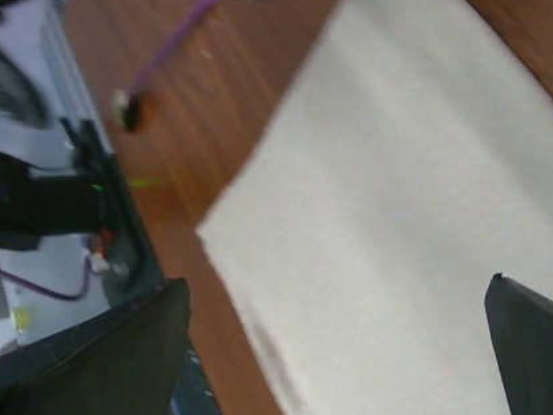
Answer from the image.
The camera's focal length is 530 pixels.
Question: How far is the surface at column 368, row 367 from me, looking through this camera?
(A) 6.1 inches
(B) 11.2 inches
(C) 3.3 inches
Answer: (B) 11.2 inches

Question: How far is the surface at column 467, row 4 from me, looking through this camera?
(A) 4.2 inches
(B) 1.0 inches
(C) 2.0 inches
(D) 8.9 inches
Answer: (D) 8.9 inches

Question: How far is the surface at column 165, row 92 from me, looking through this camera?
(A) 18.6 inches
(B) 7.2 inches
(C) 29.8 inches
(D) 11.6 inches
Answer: (A) 18.6 inches

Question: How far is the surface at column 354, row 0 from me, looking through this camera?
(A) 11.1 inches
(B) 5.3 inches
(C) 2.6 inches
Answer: (A) 11.1 inches

